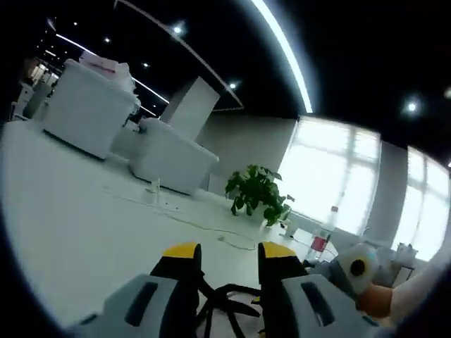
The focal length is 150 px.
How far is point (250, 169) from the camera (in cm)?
90.5
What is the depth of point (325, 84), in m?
1.802
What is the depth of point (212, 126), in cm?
434.4
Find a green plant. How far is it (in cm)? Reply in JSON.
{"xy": [256, 186], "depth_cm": 79.5}
